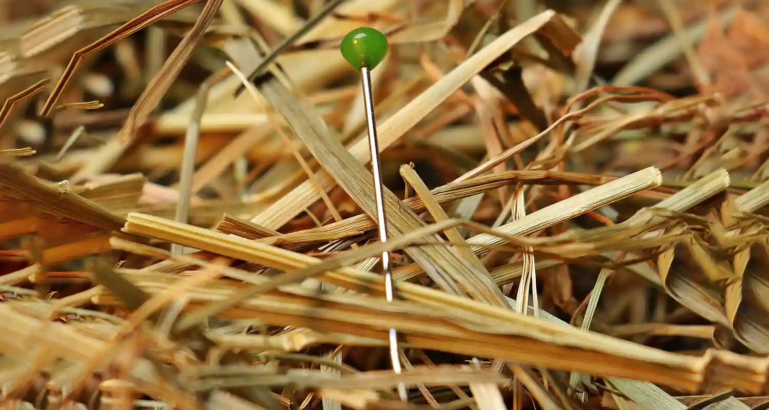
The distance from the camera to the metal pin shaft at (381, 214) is 7 centimetres.
